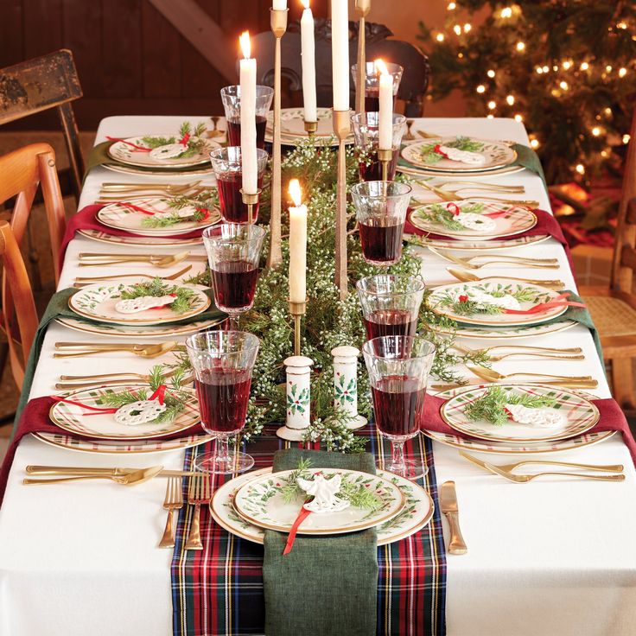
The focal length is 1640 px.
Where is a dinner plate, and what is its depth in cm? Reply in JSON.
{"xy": [385, 530], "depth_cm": 195.6}
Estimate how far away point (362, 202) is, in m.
2.458
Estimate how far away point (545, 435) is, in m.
2.155
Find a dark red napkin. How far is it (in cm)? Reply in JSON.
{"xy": [536, 231], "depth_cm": 291.0}
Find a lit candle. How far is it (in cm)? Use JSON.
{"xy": [248, 117], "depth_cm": 234.9}
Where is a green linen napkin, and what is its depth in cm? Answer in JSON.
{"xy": [66, 313], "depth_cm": 251.9}
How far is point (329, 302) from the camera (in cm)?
238.5
